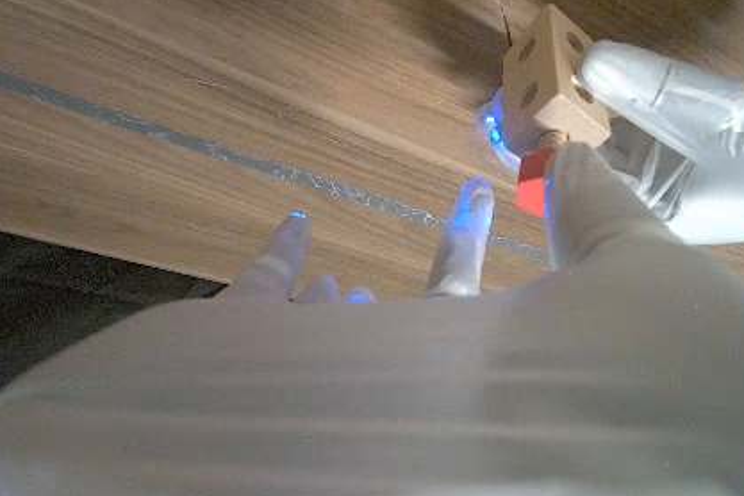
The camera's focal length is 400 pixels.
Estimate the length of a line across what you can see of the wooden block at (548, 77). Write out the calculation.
Physical size ≈ 5.3 cm
Edges: (539, 14), (556, 129)
Apparent size = sqrt((556 - 539)^2 + (129 - 14)^2) = 116 px
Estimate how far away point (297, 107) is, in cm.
31.5
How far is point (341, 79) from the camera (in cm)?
29.5
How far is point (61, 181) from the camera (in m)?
0.392
